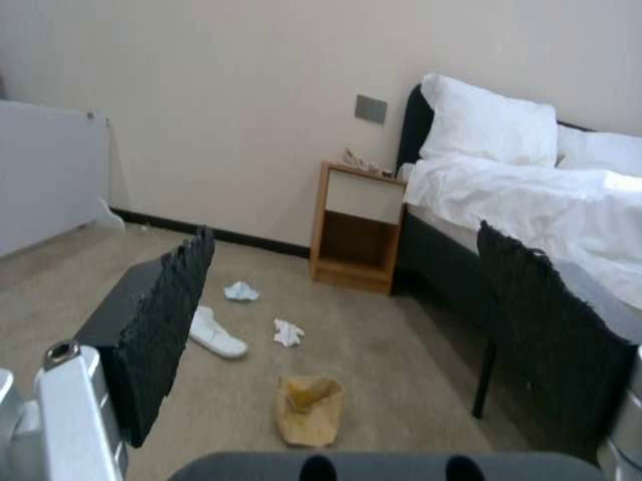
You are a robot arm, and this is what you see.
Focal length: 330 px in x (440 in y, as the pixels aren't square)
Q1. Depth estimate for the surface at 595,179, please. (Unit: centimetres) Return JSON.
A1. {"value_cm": 69.7}

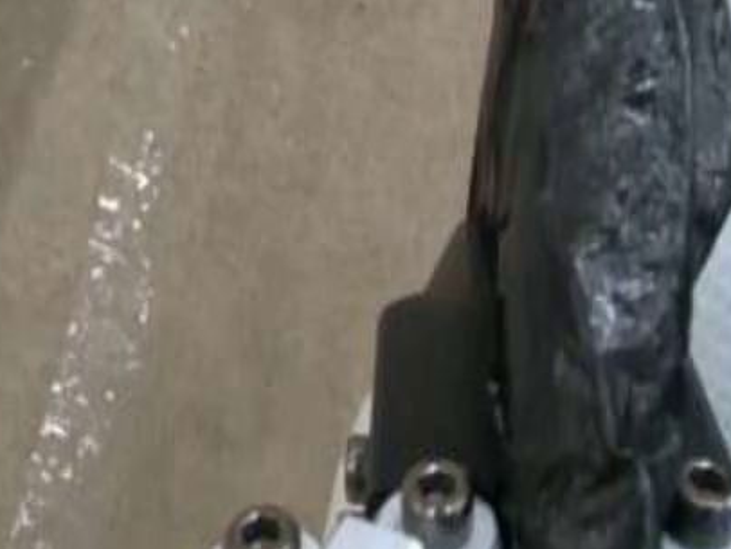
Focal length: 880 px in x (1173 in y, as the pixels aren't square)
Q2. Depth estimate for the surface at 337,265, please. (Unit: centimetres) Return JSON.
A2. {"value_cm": 64.2}

